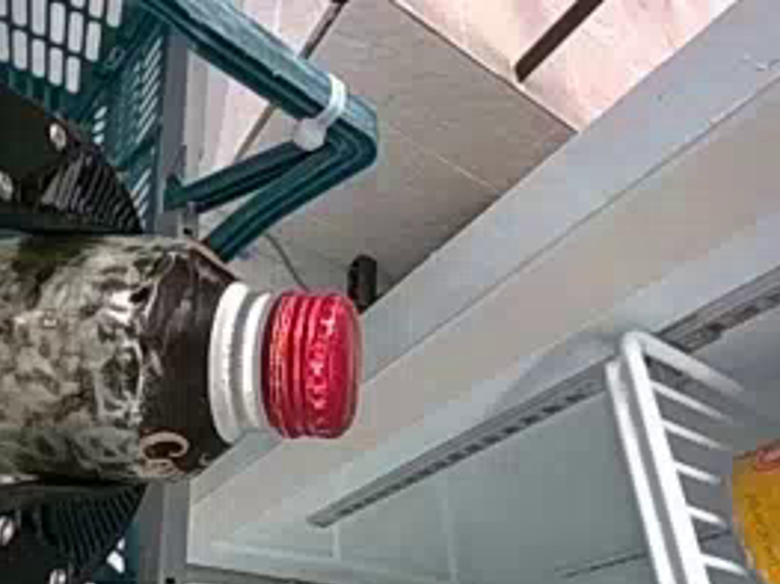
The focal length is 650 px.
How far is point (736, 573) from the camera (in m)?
0.23
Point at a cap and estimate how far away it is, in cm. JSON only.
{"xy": [312, 348], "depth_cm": 15.6}
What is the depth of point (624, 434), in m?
0.23
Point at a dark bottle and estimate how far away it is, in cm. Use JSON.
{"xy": [75, 357], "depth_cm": 15.0}
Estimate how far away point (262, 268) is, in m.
1.20
